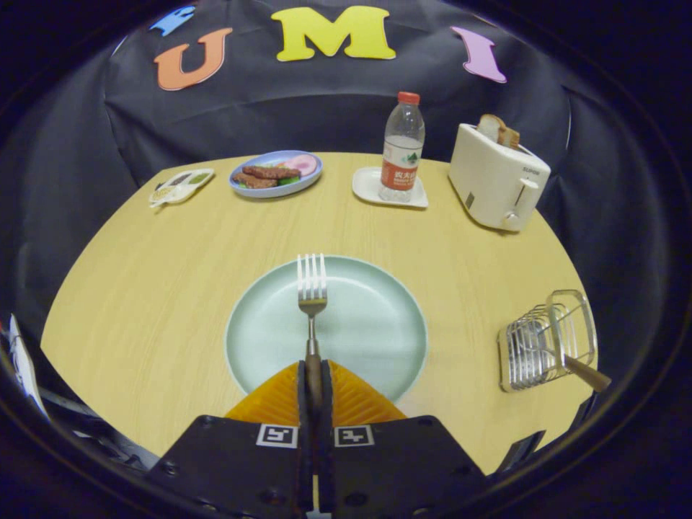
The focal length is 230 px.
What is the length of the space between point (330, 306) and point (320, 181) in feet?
1.068

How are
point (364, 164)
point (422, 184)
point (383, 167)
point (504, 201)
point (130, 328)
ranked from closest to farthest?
point (130, 328), point (504, 201), point (383, 167), point (422, 184), point (364, 164)

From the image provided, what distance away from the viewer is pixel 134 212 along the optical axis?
42.0 centimetres

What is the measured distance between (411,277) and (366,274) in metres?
0.068

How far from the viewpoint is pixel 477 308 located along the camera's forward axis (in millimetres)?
268

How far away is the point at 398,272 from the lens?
30.8 centimetres

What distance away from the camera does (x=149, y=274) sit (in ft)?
0.928

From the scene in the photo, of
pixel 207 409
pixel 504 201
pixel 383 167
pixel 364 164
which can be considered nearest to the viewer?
pixel 207 409

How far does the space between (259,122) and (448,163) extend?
57.9 cm

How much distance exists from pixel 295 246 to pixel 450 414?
1.082 ft

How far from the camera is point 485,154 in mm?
289

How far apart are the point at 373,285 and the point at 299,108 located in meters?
0.638

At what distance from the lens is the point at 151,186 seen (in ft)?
1.679

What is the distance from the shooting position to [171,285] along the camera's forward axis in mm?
273

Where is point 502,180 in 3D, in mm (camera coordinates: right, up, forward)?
(249, 141, 280)

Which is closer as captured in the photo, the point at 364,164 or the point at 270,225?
the point at 270,225

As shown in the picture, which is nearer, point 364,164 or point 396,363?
point 396,363

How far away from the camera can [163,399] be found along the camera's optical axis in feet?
0.507

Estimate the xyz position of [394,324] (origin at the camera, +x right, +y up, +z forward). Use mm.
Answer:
(56, -82, 246)

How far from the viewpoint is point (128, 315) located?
225 mm

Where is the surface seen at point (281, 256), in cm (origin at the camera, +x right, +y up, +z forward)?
(-9.2, 0.4, 32.3)

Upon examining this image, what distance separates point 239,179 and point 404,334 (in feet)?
1.483

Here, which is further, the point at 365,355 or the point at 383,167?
the point at 383,167
